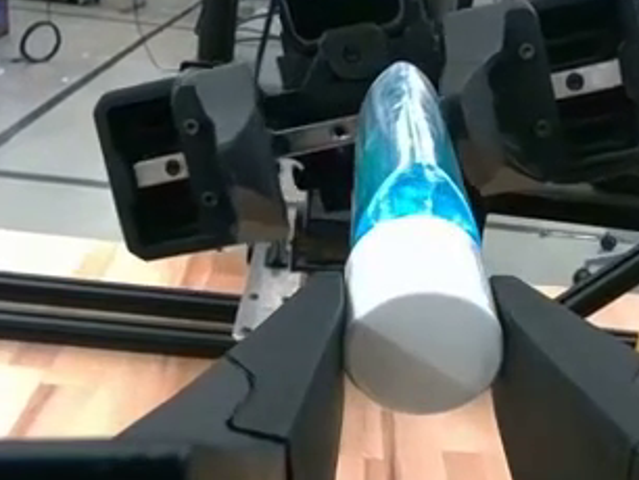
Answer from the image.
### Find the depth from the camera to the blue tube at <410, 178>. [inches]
Roughly 4.5 in.

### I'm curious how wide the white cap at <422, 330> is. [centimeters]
1.9 cm

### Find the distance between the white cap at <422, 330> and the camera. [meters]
Close to 0.090 m.

